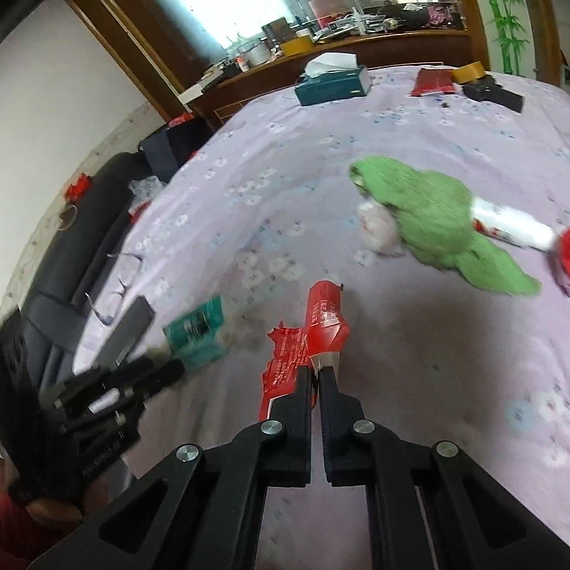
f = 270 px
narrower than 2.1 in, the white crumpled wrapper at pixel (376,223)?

Yes

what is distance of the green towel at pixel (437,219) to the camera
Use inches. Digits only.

6.3

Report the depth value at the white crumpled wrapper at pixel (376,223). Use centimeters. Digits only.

19.8

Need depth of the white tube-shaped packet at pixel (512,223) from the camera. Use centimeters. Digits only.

16.2

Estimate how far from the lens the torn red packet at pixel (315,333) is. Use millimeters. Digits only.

145

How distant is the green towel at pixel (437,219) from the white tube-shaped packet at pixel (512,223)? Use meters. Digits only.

0.075

